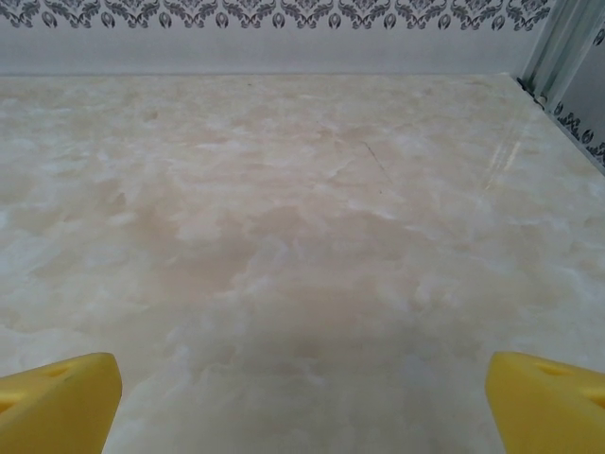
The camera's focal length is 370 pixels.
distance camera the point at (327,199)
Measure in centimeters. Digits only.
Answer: 26.3
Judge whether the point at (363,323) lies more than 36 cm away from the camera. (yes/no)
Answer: no
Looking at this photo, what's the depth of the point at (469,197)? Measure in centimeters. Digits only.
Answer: 26.7
